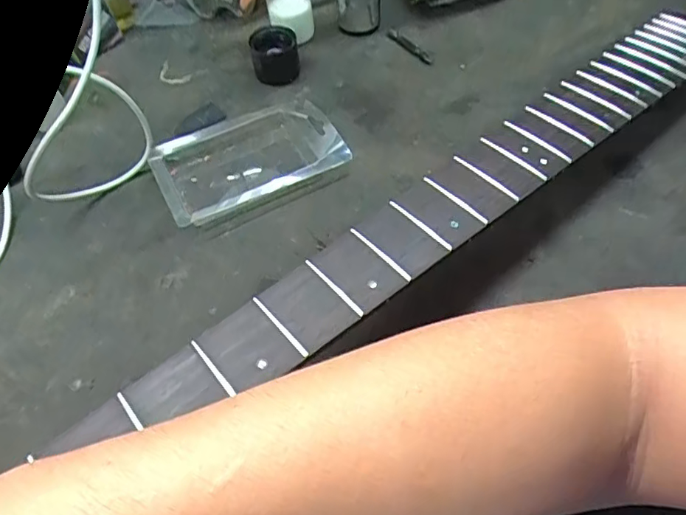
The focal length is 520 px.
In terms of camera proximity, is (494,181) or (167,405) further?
(494,181)

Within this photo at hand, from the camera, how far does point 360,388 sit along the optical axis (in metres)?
0.203

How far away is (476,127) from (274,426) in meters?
0.312

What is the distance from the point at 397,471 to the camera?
0.627 ft

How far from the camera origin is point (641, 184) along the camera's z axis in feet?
1.241

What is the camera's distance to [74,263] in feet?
1.197

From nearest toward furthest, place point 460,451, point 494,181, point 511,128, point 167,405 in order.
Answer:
point 460,451 → point 167,405 → point 494,181 → point 511,128

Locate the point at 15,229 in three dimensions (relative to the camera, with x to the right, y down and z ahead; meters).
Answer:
(-0.238, -0.020, 0.378)

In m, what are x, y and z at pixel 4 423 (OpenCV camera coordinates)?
(-0.198, 0.097, 0.303)

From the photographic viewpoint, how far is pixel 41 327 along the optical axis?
339mm

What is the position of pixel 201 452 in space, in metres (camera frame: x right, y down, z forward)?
(-0.050, 0.068, 0.182)

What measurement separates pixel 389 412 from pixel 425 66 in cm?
34.9

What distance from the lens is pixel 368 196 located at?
0.382 meters

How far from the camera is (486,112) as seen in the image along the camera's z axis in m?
0.420

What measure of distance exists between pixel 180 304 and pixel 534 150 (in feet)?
0.833

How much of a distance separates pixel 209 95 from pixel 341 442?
14.02 inches

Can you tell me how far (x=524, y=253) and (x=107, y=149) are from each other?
1.098 feet

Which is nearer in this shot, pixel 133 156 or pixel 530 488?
pixel 530 488

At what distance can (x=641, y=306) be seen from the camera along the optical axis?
23.3 centimetres

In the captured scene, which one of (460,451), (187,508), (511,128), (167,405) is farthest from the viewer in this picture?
(511,128)

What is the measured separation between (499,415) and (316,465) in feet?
0.234

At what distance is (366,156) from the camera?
40.7 centimetres

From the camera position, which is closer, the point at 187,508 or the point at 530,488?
the point at 187,508
